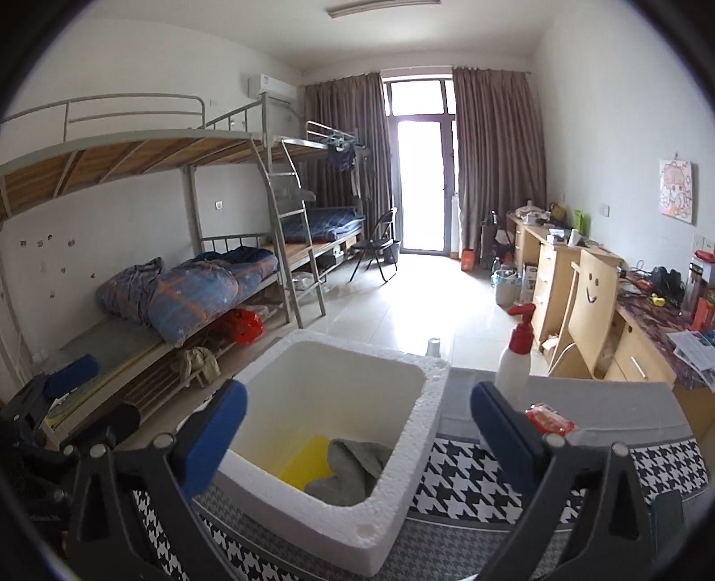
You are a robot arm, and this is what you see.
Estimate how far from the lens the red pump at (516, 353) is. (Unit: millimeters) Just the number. 257
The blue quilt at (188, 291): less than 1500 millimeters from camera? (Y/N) Y
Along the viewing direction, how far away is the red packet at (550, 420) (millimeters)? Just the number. 292
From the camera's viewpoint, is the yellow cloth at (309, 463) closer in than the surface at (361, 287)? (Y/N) Y
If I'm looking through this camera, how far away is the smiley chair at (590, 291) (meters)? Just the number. 0.831
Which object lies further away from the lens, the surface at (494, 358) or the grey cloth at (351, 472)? surface at (494, 358)
